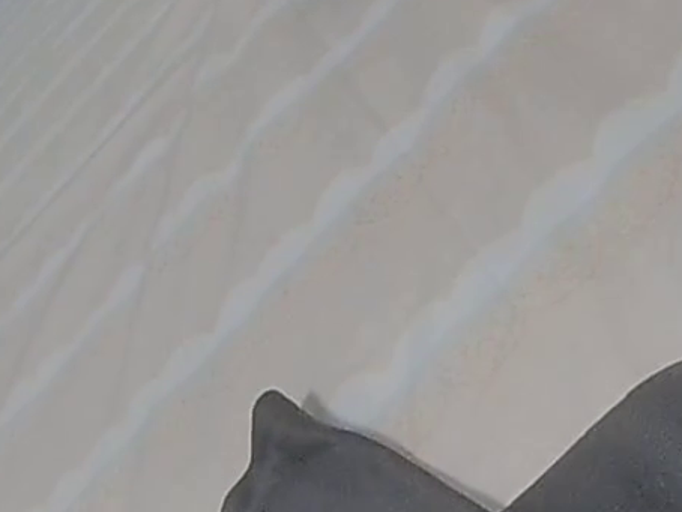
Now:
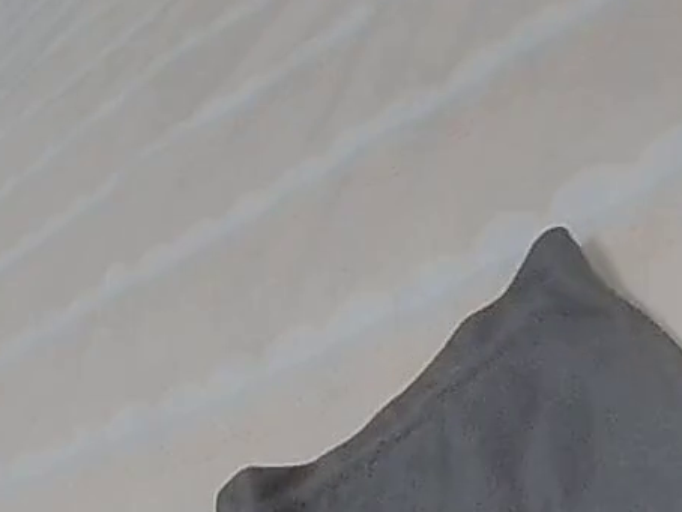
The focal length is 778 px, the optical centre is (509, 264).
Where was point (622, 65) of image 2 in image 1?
[360, 272]
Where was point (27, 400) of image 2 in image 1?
out of view
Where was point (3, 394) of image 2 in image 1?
out of view
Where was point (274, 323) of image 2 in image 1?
out of view
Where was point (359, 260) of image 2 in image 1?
out of view
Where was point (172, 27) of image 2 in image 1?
out of view
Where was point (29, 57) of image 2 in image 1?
out of view
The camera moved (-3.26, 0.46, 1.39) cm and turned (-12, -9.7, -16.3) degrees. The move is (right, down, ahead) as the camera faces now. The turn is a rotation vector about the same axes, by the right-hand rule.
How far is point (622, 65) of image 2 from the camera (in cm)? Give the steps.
Match in image 1: (360, 272)
Lens distortion: small
With the camera's turn undone = (360, 272) rotated by (12, 9.7, 16.3) degrees = (517, 86)
Shift in x = 517 - 622 = -105 px
Pixels from centre = 517 - 509 = 8 px
Depth = (focal length × move right - pixels from centre × move ahead) / shift = (778 × (-3.26) - 8 × 1.39) / (-105) = (-2536.28 - 11.12) / (-105) = -2547.4 / (-105) = 24.3 cm
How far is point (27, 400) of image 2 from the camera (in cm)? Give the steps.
Match in image 1: out of view, so can't triangulate
Estimated depth ≈ 33.8 cm
